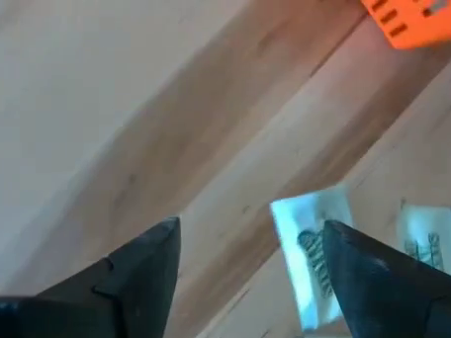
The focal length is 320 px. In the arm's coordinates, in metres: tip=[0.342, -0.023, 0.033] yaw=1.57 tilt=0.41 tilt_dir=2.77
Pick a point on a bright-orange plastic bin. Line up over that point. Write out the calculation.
Bright-orange plastic bin: pixel (419, 23)
Spot straight below the gripper: (237, 226)
Gap right in the image: about 0.065 m
Gap up in the image: about 0.081 m
Image right, in the arm's axes = (cos(yaw), sin(yaw)) = (cos(1.57), sin(1.57)) = (0.001, 1.000)
Image up, in the arm's axes = (-sin(yaw), cos(yaw)) = (-1.000, 0.001)
Move = gap right * image right + gap up * image up = 0.065 * (0.001, 1.000) + 0.081 * (-1.000, 0.001) = (-0.081, 0.065) m
Target = tip + move = (0.342, -0.023) + (-0.081, 0.065) = (0.261, 0.042) m
Distance to move = sqrt((-0.081)^2 + 0.065^2) = 0.104 m
Lined up before moving (within 0.02 m)? 0.104 >= 0.02, so no
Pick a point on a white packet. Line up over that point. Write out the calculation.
White packet: pixel (301, 212)
Spot straight below the gripper: (237, 226)
Gap right in the image: about 0.029 m
Gap up in the image: about 0.006 m
Image right, in the arm's axes = (cos(yaw), sin(yaw)) = (cos(1.57), sin(1.57)) = (0.001, 1.000)
Image up, in the arm's axes = (-sin(yaw), cos(yaw)) = (-1.000, 0.001)
Move = gap right * image right + gap up * image up = 0.029 * (0.001, 1.000) + 0.006 * (-1.000, 0.001) = (-0.006, 0.029) m
Target = tip + move = (0.342, -0.023) + (-0.006, 0.029) = (0.336, 0.006) m
Distance to move = sqrt((-0.006)^2 + 0.029^2) = 0.030 m
Lined up before moving (within 0.02 m)? 0.030 >= 0.02, so no
